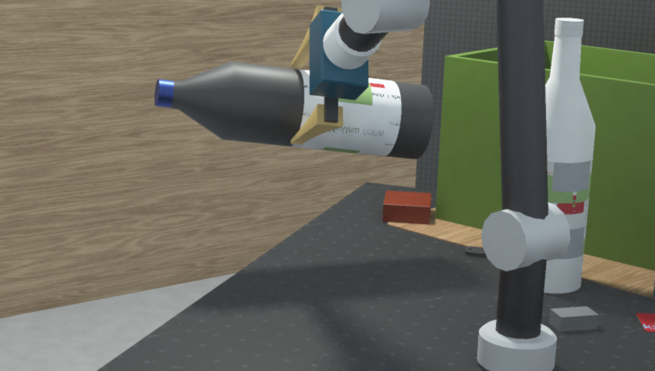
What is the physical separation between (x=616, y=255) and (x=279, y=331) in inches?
18.84

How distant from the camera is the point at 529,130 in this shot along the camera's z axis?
106.1 cm

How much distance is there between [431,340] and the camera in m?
1.18

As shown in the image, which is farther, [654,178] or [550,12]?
[550,12]

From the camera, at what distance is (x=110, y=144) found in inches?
151.50

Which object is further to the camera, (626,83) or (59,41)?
(59,41)

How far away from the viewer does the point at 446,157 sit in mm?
1579

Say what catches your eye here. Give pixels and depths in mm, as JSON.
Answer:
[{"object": "block", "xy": [573, 318], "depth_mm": 1218}, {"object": "bottle", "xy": [289, 105], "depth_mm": 1308}]

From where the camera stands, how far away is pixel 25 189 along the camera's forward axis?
3.71 meters

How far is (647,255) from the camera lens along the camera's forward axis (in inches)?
55.96

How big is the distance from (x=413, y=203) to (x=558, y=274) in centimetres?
30.1

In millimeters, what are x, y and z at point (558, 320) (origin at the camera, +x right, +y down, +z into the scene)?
(236, 138, 1221)

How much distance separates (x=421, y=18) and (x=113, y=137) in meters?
2.87

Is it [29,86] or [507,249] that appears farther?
[29,86]

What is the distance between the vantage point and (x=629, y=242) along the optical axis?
1433mm

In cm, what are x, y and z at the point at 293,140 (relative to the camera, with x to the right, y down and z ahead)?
(-3.8, -5.0, 131.6)

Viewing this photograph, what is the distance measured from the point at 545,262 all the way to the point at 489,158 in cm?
45.7

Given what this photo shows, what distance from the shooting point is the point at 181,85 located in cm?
130.3
